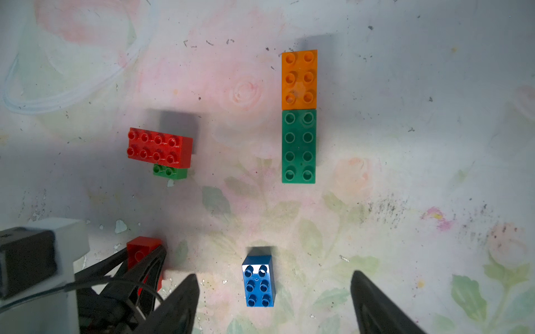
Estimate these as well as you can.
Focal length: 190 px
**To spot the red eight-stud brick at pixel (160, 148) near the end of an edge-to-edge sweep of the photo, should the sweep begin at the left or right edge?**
right

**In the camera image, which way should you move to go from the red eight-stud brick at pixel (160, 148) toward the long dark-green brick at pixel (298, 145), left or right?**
right

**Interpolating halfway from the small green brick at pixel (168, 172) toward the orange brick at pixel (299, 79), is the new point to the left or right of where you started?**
right

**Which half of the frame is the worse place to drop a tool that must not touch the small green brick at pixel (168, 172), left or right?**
left

